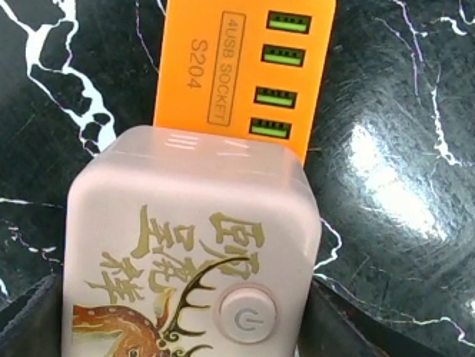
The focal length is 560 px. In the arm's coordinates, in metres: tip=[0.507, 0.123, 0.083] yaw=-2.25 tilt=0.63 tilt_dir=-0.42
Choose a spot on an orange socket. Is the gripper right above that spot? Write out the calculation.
Orange socket: pixel (249, 23)
Going straight down, the gripper lands at: (180, 292)
Offset right in the picture ≈ 0.014 m
Offset up in the picture ≈ 0.070 m
Picture right, in the arm's axes = (cos(yaw), sin(yaw)) = (cos(-2.25), sin(-2.25)) = (-0.628, -0.778)
Picture up, in the arm's axes = (-sin(yaw), cos(yaw)) = (0.778, -0.628)
Move = offset right × picture right + offset up × picture up = 0.014 × (-0.628, -0.778) + 0.070 × (0.778, -0.628) = (0.046, -0.055) m
Goal = tip + move = (0.507, 0.123) + (0.046, -0.055) = (0.553, 0.068) m
Distance to move = √(0.046² + (-0.055)²) = 0.072 m
Lined up (within 0.02 m)? 0.072 ≥ 0.02, so no
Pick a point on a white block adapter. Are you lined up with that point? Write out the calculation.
White block adapter: pixel (196, 227)
Going straight down, the gripper lands at: (180, 292)
Offset right in the picture ≈ 0.008 m
Offset up in the picture ≈ 0.025 m
Picture right, in the arm's axes = (cos(yaw), sin(yaw)) = (cos(-2.25), sin(-2.25)) = (-0.628, -0.778)
Picture up, in the arm's axes = (-sin(yaw), cos(yaw)) = (0.778, -0.628)
Move = offset right × picture right + offset up × picture up = 0.008 × (-0.628, -0.778) + 0.025 × (0.778, -0.628) = (0.014, -0.022) m
Goal = tip + move = (0.507, 0.123) + (0.014, -0.022) = (0.521, 0.101) m
Distance to move = √(0.014² + (-0.022)²) = 0.026 m
Lined up (within 0.02 m)? 0.026 ≥ 0.02, so no
